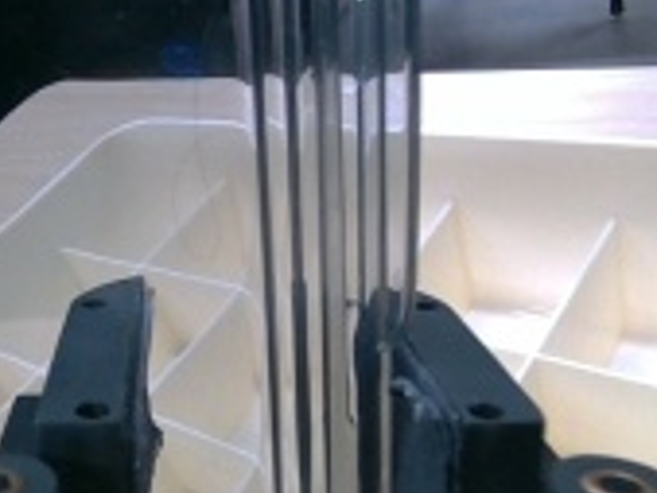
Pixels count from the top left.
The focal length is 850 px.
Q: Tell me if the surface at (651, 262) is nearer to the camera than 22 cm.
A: No
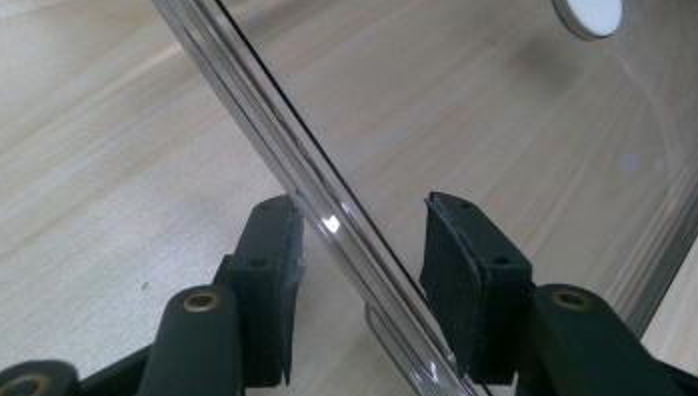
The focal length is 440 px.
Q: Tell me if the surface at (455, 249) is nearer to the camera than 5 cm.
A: No
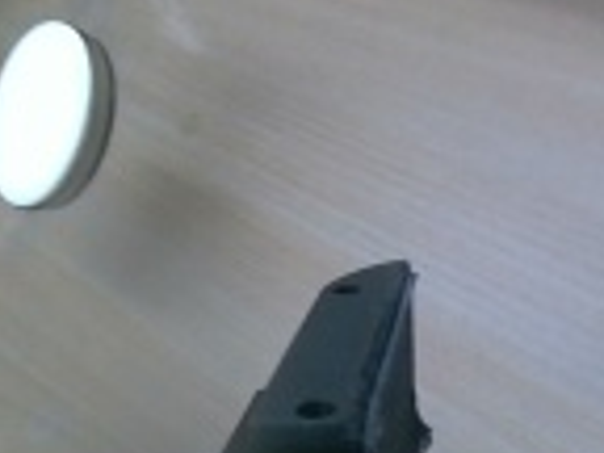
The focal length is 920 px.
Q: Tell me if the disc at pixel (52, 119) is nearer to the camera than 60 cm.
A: Yes
